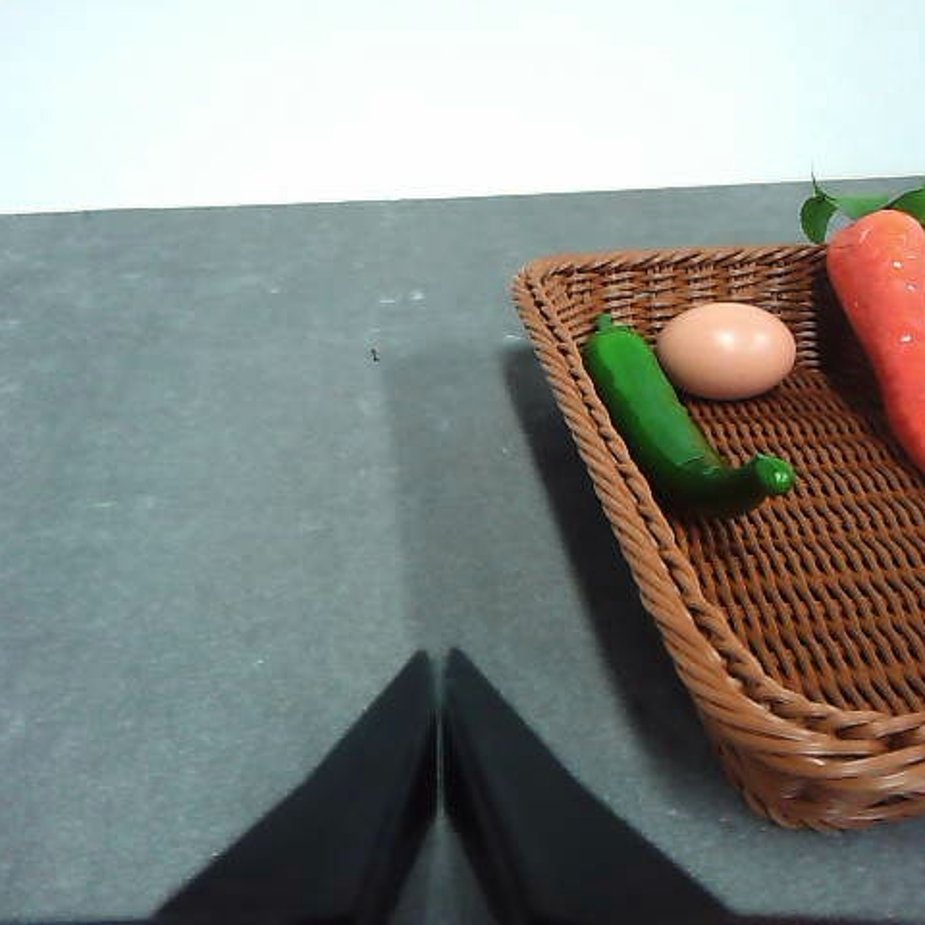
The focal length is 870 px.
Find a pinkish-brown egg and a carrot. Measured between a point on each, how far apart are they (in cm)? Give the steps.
Pinkish-brown egg: at (727, 351), depth ≈ 37.8 cm
Carrot: at (877, 259), depth ≈ 37.5 cm
Gap across the image ≈ 7.4 cm
Depth gap = 37.8 - 37.5 = 0.3 cm
Straight-line distance = √(gap across the image² + depth gap²) = √(7.4² + 0.3²) = 7.4 cm
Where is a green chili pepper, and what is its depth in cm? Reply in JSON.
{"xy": [692, 480], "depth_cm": 30.8}
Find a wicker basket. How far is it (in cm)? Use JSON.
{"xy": [852, 627], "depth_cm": 27.9}
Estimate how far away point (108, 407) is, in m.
0.427
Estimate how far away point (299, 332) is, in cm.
49.9
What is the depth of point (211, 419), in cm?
41.7
